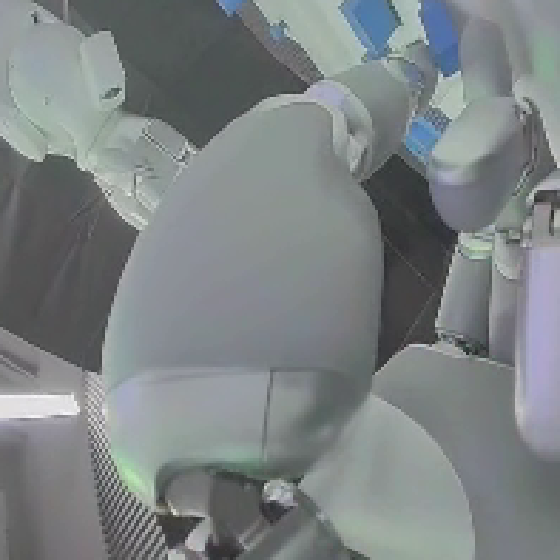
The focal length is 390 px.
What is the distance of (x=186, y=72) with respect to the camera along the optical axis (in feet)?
3.75

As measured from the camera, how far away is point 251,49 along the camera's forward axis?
117.8 cm

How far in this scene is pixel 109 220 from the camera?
49.85 inches

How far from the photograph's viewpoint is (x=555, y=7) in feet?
0.24

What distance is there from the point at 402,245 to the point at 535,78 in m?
0.82

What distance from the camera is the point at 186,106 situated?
1210mm

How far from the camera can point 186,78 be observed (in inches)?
45.43

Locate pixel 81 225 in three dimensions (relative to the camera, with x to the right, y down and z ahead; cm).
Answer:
(-64.6, -9.8, 122.6)

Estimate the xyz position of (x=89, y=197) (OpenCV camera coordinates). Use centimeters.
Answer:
(-60.3, -16.5, 118.5)

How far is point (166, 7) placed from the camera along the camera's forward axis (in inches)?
39.73

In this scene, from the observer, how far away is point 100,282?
1398mm

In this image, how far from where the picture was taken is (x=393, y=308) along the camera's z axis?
0.87m

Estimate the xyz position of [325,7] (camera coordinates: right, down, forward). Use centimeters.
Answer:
(2.4, -14.4, 23.1)
